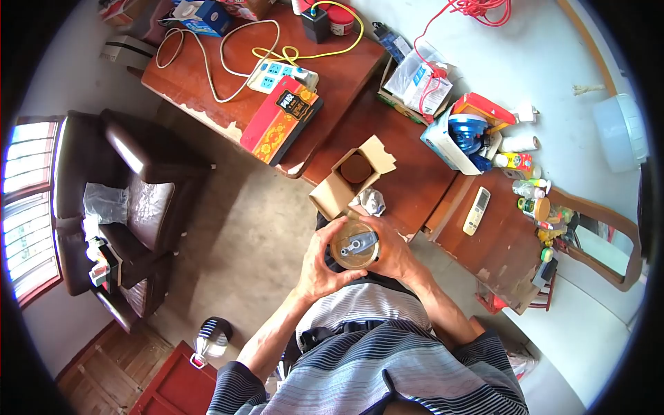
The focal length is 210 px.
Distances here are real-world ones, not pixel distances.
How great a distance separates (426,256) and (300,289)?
1.309 meters

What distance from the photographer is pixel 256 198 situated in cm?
132.3

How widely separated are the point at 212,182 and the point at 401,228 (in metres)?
1.218

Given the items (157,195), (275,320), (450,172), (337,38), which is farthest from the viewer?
(157,195)

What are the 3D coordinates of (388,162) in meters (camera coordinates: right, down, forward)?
(0.128, -0.102, 0.448)

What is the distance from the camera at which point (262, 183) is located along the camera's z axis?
131.2 cm

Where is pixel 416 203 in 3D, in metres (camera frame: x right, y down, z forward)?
(0.311, -0.020, 0.722)

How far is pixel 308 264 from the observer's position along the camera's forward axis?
0.360m

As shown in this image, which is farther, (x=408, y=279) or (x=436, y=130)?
(x=436, y=130)

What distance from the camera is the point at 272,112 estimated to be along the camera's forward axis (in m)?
0.479

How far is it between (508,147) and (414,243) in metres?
1.046

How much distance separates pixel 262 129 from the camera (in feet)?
1.634

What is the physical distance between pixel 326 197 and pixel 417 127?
412 millimetres

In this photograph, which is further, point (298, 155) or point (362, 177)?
point (362, 177)

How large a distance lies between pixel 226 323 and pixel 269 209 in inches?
41.97

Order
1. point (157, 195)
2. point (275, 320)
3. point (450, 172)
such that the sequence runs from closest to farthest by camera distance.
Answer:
1. point (275, 320)
2. point (450, 172)
3. point (157, 195)

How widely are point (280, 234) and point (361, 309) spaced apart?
40.42 inches

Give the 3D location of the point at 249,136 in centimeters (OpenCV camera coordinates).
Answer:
(-21.2, -19.2, 50.5)

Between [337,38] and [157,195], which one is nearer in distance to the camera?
[337,38]

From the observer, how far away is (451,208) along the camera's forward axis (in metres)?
0.584

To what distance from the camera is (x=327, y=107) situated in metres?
0.546

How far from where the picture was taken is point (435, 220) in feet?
2.310

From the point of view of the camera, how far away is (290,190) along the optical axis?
129.8 centimetres
